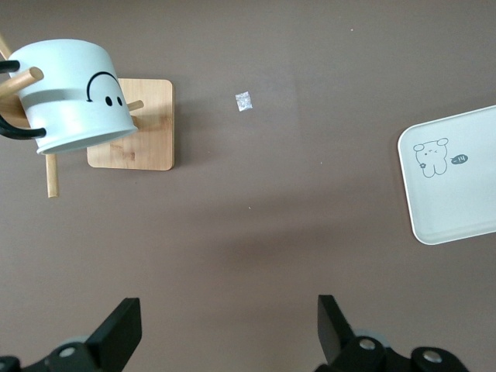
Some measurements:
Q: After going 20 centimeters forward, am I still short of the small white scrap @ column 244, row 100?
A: yes
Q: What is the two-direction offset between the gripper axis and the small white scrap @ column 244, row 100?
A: 0.1 centimeters left, 18.6 centimeters up
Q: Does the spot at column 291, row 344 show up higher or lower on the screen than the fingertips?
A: lower
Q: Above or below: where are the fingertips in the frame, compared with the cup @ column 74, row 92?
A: below
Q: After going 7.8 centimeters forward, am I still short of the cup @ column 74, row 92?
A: yes
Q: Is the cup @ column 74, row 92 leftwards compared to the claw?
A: yes
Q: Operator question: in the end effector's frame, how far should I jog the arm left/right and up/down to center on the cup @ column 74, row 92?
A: 14.3 centimeters left, 13.7 centimeters up
